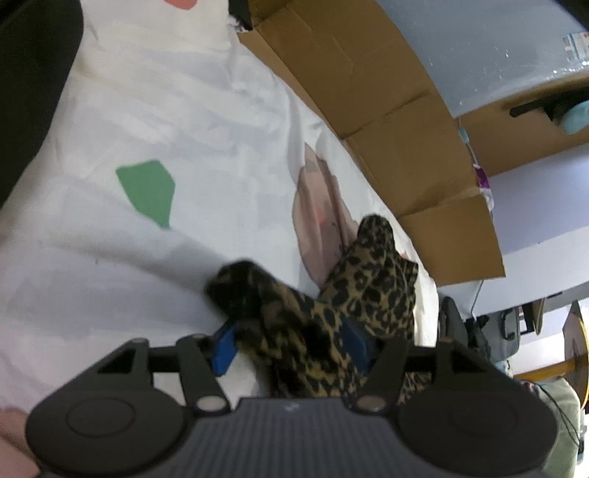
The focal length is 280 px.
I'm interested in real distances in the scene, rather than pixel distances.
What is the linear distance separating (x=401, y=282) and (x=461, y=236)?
0.311 metres

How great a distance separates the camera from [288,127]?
0.297 meters

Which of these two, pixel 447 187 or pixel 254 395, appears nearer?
pixel 254 395

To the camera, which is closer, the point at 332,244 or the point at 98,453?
the point at 98,453

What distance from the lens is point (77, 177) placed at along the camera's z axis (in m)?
0.117

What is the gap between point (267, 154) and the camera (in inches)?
10.09

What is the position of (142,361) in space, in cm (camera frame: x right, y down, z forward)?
(-5.0, 3.3, 7.6)

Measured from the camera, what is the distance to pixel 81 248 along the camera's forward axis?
0.115m

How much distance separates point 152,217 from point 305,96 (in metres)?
0.389

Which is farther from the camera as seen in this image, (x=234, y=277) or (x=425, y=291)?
(x=425, y=291)

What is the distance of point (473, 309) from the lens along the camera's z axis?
0.644 m

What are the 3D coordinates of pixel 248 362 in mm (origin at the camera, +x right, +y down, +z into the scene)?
(-30, 71, 180)

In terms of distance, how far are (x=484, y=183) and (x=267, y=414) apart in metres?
0.620

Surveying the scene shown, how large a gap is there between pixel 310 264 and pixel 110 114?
8.53 inches

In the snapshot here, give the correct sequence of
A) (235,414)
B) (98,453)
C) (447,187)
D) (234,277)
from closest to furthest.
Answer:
(98,453) → (235,414) → (234,277) → (447,187)

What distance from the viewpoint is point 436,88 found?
1.142ft

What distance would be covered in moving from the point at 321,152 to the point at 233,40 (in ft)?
0.656

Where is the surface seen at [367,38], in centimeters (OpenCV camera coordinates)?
(12.7, -37.6, 33.1)

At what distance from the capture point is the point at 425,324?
1.549 feet

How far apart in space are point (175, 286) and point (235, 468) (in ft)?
0.436

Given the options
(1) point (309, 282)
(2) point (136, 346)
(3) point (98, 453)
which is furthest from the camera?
(1) point (309, 282)

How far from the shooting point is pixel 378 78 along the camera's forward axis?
0.374 meters

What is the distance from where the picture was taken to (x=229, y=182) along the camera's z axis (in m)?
0.211
